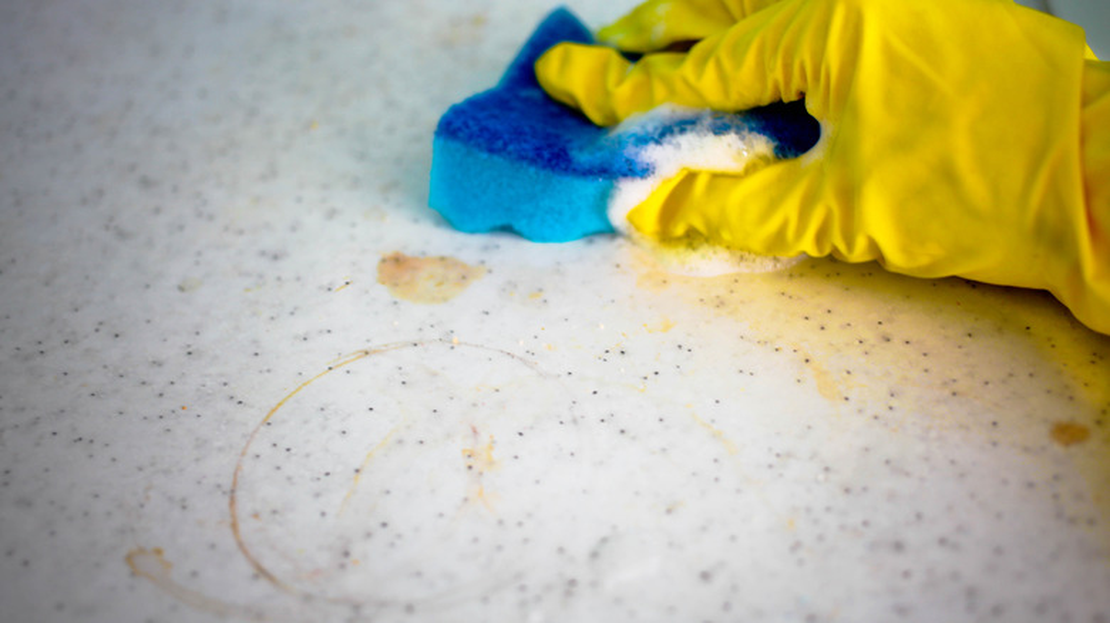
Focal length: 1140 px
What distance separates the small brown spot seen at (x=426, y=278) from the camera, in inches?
approximately 11 in
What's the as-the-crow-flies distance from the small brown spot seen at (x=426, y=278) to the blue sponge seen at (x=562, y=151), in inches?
approximately 2 in
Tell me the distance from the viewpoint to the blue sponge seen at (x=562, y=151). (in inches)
approximately 11 in
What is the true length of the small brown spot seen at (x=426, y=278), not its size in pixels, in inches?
approximately 1 in
